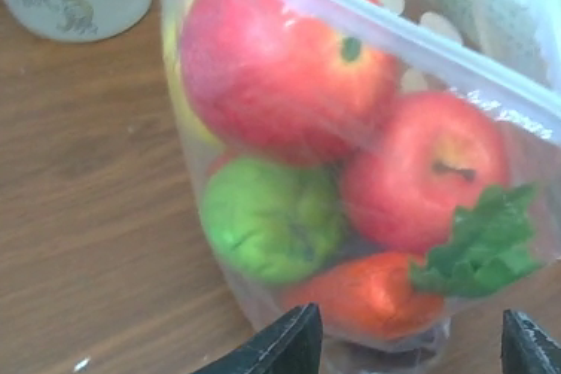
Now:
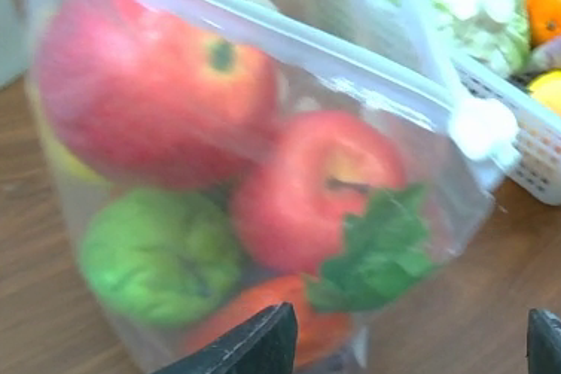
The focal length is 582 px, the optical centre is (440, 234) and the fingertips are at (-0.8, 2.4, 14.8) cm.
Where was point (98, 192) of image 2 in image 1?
[217, 151]
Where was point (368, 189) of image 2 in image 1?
[473, 176]
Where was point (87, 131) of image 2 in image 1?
[223, 112]
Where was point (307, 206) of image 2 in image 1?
[414, 188]
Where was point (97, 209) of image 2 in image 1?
[216, 167]
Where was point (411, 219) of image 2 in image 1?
[520, 219]
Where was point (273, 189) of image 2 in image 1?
[383, 172]
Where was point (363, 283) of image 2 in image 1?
[467, 274]
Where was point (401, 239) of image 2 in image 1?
[506, 236]
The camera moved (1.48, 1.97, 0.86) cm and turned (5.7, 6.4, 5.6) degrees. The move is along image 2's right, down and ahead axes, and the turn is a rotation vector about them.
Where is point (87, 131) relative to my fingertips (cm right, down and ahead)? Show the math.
Same point in image 1: (223, 112)
Lens distortion: small
Corrected for the turn = (223, 112) rotated by (-5.7, -6.4, -5.6) degrees = (141, 192)
Disparity in y = 192 - 131 = 61 px
Pixels from centre = 192 - 234 = -42 px
Depth = (focal length · move down - pixels from centre · move ahead) / disparity = (582 · 1.97 - (-42) · 0.86) / 61 = (1146.54 - (-36.12)) / 61 = 1182.66 / 61 = 19.4 cm
Right of the camera ≈ -11.9 cm
Down from the camera ≈ -3.5 cm
From the fingertips = (right, down, depth) - fingertips = (-11.9, -3.5, 19.4) - (-0.8, 2.4, 14.8) = (-11.1, -5.9, 4.6) cm
Would closing now pinch that exact spot? no
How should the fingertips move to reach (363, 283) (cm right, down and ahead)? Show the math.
Same point in image 1: (467, 274)
Lens distortion: small
Corrected for the turn = (467, 274) rotated by (-5.7, -6.4, -5.6) degrees = (409, 333)
Disparity in y = 333 - 283 = 50 px
Pixels from centre = 333 - 234 = 99 px
Depth = (focal length · move down - pixels from centre · move ahead) / disparity = (582 · 1.97 - 99 · 0.86) / 50 = (1146.54 - 85.14) / 50 = 1061.4 / 50 = 21.2 cm
Right of the camera = (x - centre x) · depth / focal length = (363 - 440) · 21.2 / 582 = -2.8 cm
Down from the camera = (y - centre y) · depth / focal length = (283 - 234) · 21.2 / 582 = 1.8 cm
From the fingertips = (right, down, depth) - fingertips = (-2.8, 1.8, 21.2) - (-0.8, 2.4, 14.8) = (-2.0, -0.6, 6.4) cm
Would closing now pinch that exact spot? no
